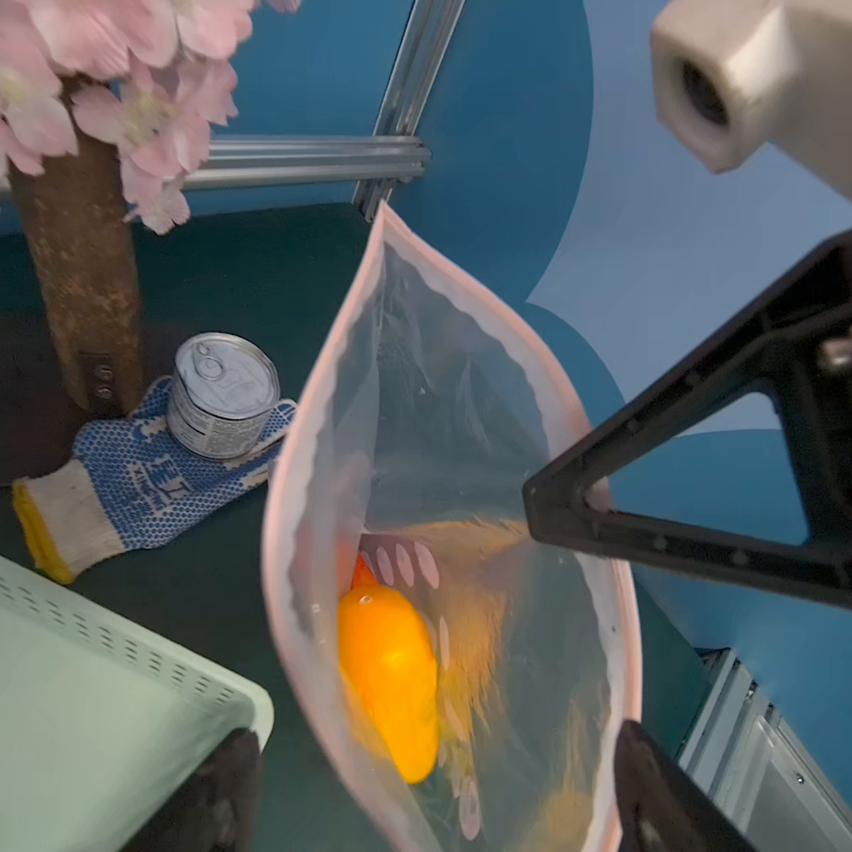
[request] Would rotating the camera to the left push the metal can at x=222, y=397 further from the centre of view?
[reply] no
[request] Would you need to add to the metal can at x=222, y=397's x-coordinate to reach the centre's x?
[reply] yes
